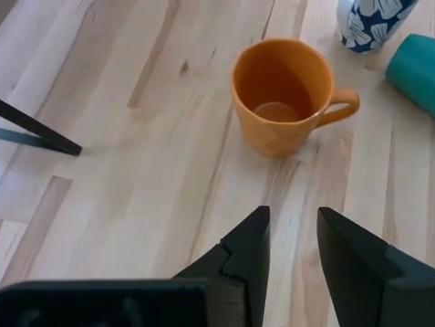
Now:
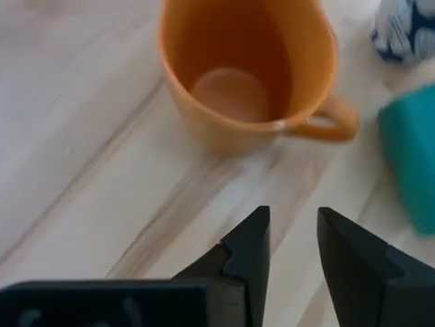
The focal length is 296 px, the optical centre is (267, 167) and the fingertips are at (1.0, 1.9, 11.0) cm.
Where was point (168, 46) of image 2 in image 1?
[237, 88]
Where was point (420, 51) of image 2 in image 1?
[379, 37]
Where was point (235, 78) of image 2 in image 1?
[272, 107]
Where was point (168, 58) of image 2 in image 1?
[238, 94]
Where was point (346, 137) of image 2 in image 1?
[356, 108]
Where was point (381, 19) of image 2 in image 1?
[343, 29]
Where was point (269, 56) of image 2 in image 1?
[288, 84]
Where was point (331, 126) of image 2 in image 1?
[343, 107]
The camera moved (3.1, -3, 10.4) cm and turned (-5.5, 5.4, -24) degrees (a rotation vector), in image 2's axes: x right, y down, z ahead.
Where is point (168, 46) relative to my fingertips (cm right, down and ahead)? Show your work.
Same point in image 1: (237, 88)
Lens distortion: small
With the camera's turn undone = (237, 88) rotated by (5.5, -5.4, 24) degrees = (250, 45)
Parallax in x = 250 - 168 = 82 px
Pixels from centre = 250 - 267 = -17 px
Depth = (focal length · move right - pixels from centre · move ahead) / parallax = (296 · 3.1 - (-17) · 10.4) / 82 = (917.6 - (-176.8)) / 82 = 1094.4 / 82 = 13.3 cm
Right of the camera = (x - centre x) · depth / focal length = (168 - 267) · 13.3 / 296 = -4.4 cm
Down from the camera = (y - centre y) · depth / focal length = (46 - 167) · 13.3 / 296 = -5.4 cm
From the fingertips = (right, down, depth) - fingertips = (-4.4, -5.4, 13.3) - (1.0, 1.9, 11.0) = (-5.4, -7.3, 2.3) cm
Would closing now pinch that exact spot? no
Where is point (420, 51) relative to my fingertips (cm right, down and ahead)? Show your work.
Same point in image 1: (379, 37)
Lens distortion: small
With the camera's turn undone = (379, 37) rotated by (5.5, -5.4, 24) degrees = (401, 61)
Parallax in x = 401 - 420 = -19 px
Pixels from centre = 401 - 267 = 134 px
Depth = (focal length · move right - pixels from centre · move ahead) / parallax = (296 · 3.1 - 134 · 10.4) / (-19) = (917.6 - 1393.6) / (-19) = -476 / (-19) = 25.1 cm
Right of the camera = (x - centre x) · depth / focal length = (420 - 267) · 25.1 / 296 = 13.0 cm
Down from the camera = (y - centre y) · depth / focal length = (51 - 167) · 25.1 / 296 = -9.8 cm
From the fingertips = (right, down, depth) - fingertips = (13.0, -9.8, 25.1) - (1.0, 1.9, 11.0) = (12.0, -11.7, 14.1) cm
Would closing now pinch that exact spot? no
